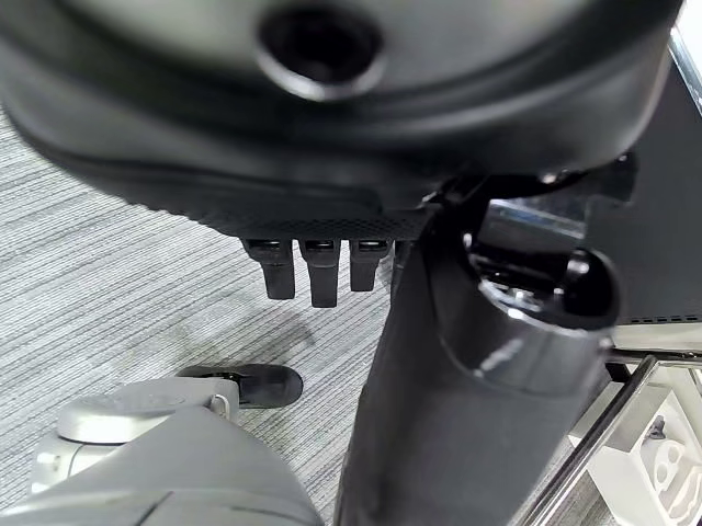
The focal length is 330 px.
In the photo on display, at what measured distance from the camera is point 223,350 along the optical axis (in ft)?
1.90

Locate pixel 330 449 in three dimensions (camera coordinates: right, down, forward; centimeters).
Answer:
(-6.7, 32.4, 62.0)

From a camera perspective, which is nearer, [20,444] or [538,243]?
[538,243]

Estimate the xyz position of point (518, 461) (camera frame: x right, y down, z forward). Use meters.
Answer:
(0.028, 0.034, 0.061)

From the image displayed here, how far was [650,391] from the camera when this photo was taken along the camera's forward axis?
662 mm

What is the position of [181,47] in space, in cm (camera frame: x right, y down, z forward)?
(-2.4, -2.9, 4.2)

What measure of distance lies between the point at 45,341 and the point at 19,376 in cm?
6.2

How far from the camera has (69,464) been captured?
0.834ft

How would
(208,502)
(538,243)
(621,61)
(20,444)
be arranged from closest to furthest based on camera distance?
(621,61) < (538,243) < (208,502) < (20,444)

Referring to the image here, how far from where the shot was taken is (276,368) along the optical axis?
1.880 ft

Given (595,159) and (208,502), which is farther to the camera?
(208,502)

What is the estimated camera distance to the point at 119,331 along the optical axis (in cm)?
53.6

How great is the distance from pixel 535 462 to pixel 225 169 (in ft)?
0.25

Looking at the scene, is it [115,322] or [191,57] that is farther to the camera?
[115,322]

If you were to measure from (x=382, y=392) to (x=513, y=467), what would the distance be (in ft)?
0.09

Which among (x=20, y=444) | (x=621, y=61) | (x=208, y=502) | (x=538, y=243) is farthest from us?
(x=20, y=444)

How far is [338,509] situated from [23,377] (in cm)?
65.8

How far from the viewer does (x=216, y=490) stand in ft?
0.45

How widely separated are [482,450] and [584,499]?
1.00 metres

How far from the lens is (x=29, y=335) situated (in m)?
0.50

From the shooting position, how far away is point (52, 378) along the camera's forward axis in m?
0.51

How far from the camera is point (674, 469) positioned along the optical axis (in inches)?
25.56

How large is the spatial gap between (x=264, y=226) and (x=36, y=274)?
648 millimetres
